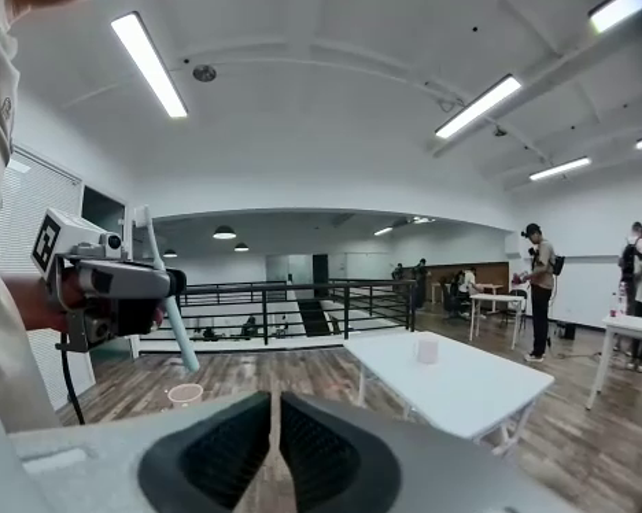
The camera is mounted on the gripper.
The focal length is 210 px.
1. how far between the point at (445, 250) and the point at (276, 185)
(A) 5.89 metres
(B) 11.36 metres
(A) 5.89 metres
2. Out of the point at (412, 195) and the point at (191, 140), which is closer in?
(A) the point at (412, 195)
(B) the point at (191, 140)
(B) the point at (191, 140)
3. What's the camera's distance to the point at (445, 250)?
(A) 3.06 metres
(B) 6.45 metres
(B) 6.45 metres
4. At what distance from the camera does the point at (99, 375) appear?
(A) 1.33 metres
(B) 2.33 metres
(A) 1.33 metres
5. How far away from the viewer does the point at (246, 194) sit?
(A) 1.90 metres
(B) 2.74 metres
(B) 2.74 metres
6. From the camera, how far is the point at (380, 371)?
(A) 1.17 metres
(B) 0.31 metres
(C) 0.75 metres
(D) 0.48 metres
(C) 0.75 metres
